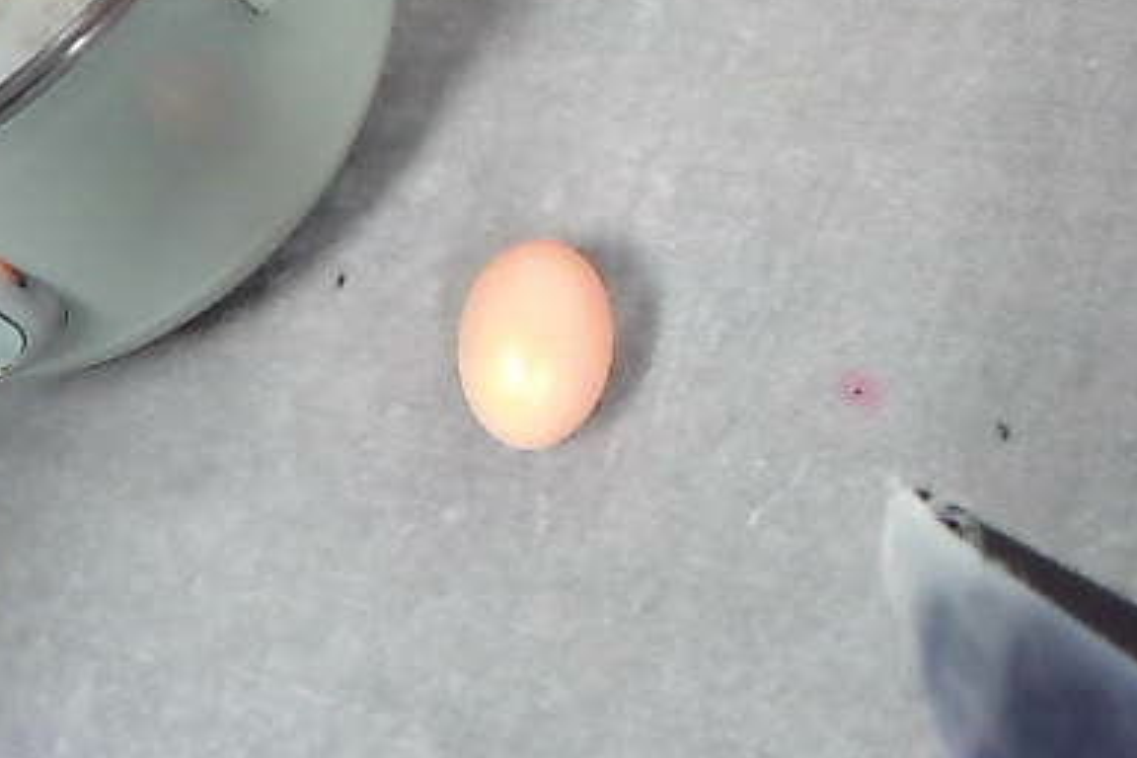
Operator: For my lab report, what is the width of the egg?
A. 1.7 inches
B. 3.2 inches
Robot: A
